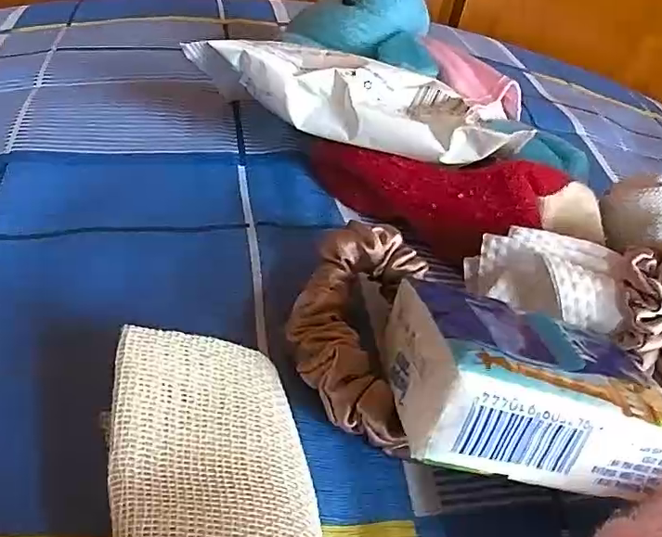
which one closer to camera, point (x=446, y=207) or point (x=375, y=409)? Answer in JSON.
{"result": "point (x=375, y=409)"}
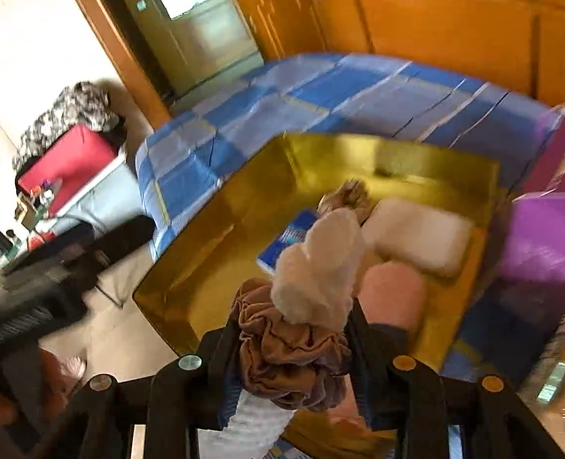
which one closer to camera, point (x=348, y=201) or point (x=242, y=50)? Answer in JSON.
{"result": "point (x=348, y=201)"}
